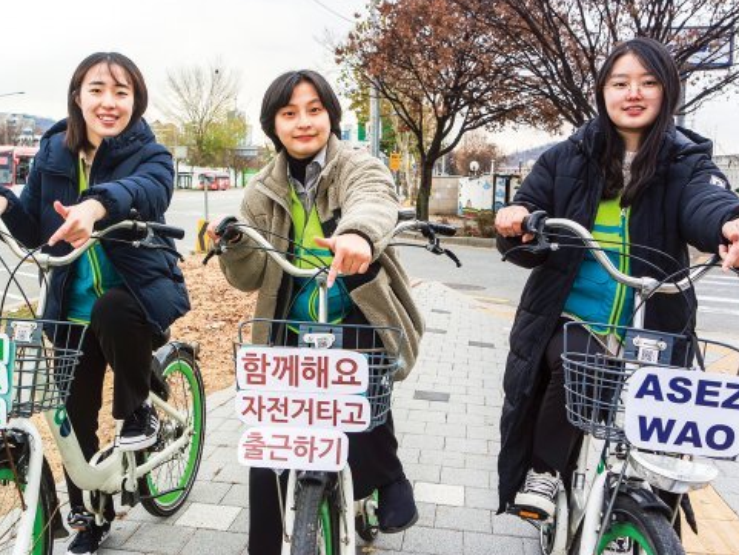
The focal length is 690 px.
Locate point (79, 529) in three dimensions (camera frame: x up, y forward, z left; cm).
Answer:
(-103, 281, 118)

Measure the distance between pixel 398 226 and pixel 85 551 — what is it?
6.29 ft

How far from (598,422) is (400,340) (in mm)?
662

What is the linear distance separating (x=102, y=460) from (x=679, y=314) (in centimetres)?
217

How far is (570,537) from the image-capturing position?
2.48m

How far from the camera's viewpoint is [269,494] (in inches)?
94.0

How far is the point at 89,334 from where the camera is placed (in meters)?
2.73

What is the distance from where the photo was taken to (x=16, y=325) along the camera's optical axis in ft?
6.71

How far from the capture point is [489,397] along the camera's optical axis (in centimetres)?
542

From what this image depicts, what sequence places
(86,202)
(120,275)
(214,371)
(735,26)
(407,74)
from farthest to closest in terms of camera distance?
(407,74), (735,26), (214,371), (120,275), (86,202)

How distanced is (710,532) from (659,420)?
6.45 ft

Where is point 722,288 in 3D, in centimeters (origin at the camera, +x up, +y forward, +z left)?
(-19, 1354, -670)

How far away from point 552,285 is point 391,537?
145 centimetres

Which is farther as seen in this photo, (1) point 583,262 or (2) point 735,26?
(2) point 735,26

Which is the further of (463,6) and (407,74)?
(407,74)

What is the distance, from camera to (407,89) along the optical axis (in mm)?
21554

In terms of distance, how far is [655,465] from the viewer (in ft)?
6.03

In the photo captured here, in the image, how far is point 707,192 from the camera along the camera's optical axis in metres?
2.11

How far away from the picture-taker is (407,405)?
5127 mm

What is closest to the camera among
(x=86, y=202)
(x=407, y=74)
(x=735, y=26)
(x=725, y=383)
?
(x=725, y=383)

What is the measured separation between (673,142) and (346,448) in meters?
1.44

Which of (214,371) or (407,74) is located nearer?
(214,371)

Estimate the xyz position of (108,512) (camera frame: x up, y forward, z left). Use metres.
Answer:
(-1.00, 2.94, 1.11)
